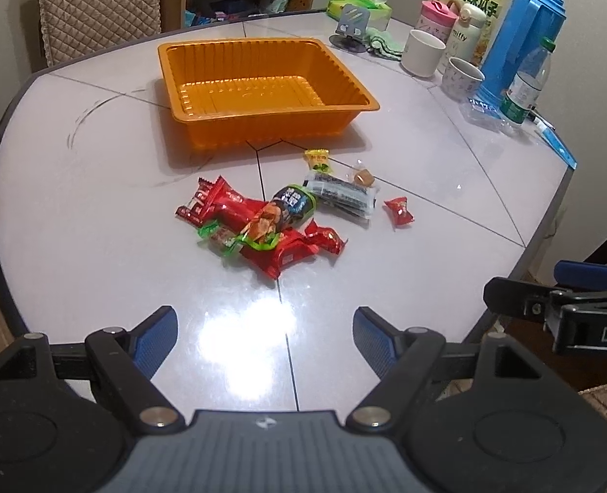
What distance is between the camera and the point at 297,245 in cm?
36.4

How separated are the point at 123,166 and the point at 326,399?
1.156 feet

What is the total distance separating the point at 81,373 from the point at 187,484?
2.28 inches

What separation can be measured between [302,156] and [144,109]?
0.242 metres

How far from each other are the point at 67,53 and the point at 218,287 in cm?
111.9

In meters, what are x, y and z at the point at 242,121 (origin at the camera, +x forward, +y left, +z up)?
(0.416, 0.072, 0.151)

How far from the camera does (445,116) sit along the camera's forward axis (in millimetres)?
636

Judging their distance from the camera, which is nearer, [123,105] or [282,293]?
[282,293]

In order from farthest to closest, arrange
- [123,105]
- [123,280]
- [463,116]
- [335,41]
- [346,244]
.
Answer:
[335,41] → [463,116] → [123,105] → [346,244] → [123,280]

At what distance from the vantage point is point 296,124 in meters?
0.464

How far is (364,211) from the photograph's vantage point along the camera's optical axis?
0.420 m

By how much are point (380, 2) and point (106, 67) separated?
0.659 meters

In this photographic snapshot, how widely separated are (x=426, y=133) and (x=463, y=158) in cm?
7.7

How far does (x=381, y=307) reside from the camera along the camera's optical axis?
37.4 centimetres

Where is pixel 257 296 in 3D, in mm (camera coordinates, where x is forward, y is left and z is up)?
(351, 44, -49)

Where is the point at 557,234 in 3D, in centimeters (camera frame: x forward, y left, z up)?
(124.8, -107.0, 3.2)

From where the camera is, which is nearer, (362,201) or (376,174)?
(362,201)

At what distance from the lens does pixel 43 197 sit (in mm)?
349

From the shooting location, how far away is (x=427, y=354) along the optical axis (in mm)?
86

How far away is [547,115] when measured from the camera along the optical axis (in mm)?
1057

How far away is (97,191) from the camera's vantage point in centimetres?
37.2

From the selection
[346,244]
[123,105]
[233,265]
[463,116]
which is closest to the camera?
[233,265]

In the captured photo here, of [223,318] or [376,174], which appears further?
[376,174]
